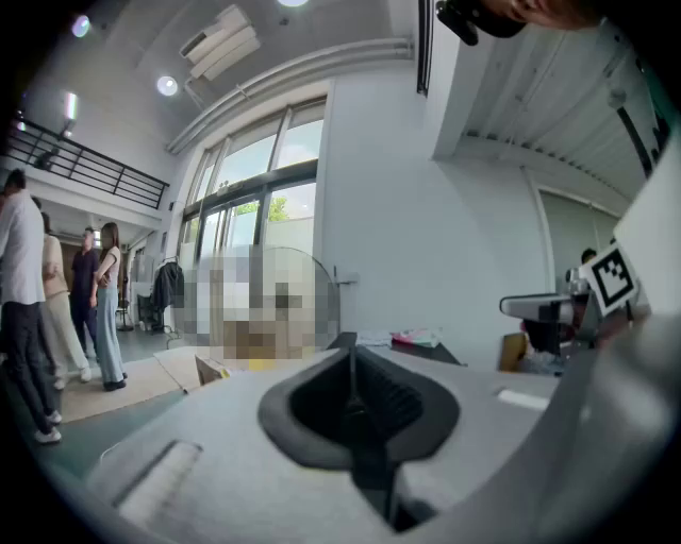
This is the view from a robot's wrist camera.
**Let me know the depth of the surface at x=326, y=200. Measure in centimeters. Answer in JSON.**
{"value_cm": 142}

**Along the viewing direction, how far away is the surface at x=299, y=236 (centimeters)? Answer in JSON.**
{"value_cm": 179}

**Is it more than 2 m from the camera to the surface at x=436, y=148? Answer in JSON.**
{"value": false}

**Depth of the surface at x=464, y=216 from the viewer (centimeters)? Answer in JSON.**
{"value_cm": 116}

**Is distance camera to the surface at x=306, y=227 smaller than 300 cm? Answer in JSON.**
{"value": true}

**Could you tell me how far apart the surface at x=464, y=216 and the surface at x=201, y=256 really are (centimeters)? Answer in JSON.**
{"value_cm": 353}

